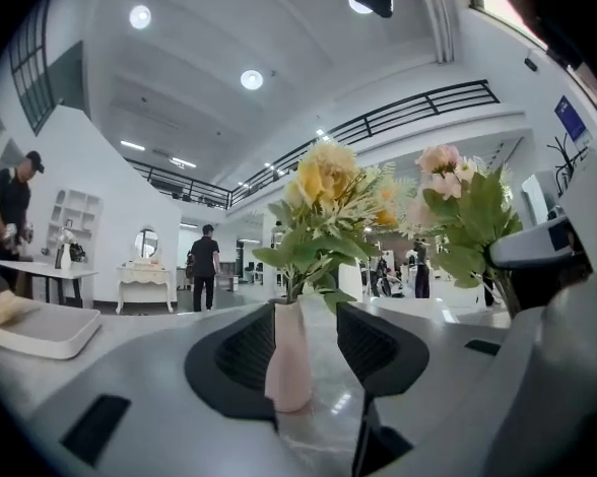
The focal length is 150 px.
**Estimate depth: point [254, 168]. Measure in m. No need to be exact.**
6.4

**Say which is more distant from the camera: point [195, 232] or point [415, 139].**
point [195, 232]

**How far is point [254, 168] located from point [357, 145] (m)? No need to be exact.**
5.4

**From this vantage point, how far off is point [357, 145] (m)? No need to be exact.**
2.1

**Tell me: point [265, 141] or point [243, 211], which is nearer the camera?**
point [243, 211]

**Camera-to-point [370, 92] range (m)? No need to be exact.**
2.4

**Work out how far point [415, 139] is from point [243, 211]. Measure in m. No need to be exact.**
4.2

**Not the pixel distance, the real one: how far is point [265, 141] from point [195, 232] (m)? No need to be exact.**
4.1

